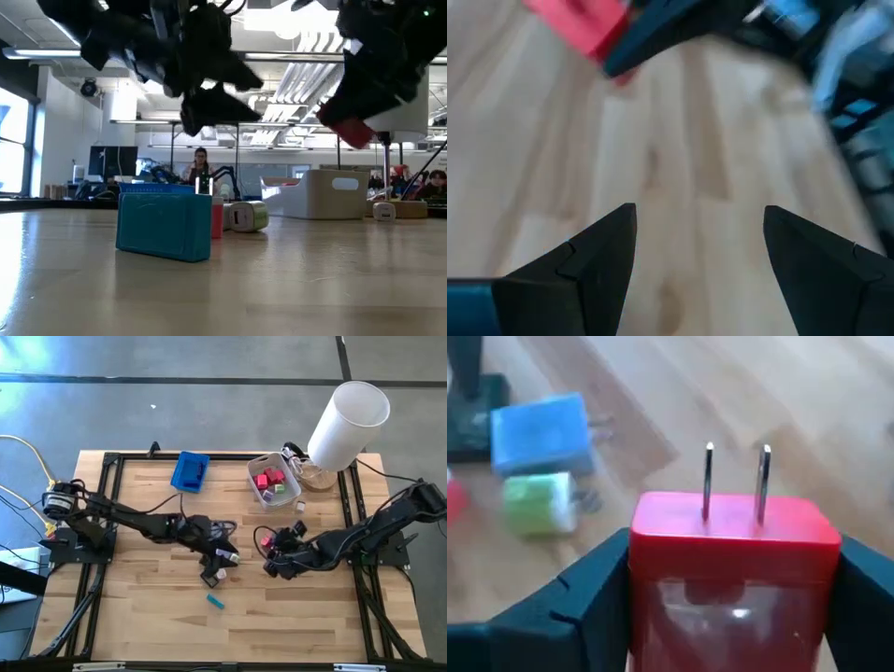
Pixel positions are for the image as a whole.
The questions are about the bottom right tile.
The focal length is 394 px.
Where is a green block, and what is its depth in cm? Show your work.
Location: (538, 502)
Edges: (504, 507), (575, 503)
Size in the image = sqrt((575 - 504)^2 + (507 - 503)^2) = 71 px
Real size: about 3.7 cm
Depth = focal length * real size / size in the image = 394 * 3.7 / 71 = 20.5 cm
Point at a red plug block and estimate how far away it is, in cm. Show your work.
Location: (736, 573)
Edges: (630, 568), (835, 568)
Size in the image = 835 - 630 = 205 px
Real size: about 4.3 cm
Depth = focal length * real size / size in the image = 394 * 4.3 / 205 = 8.3 cm
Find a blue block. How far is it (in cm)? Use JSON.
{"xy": [545, 435], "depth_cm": 23.5}
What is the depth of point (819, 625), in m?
0.086
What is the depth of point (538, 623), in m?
0.058
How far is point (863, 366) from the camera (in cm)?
31.9
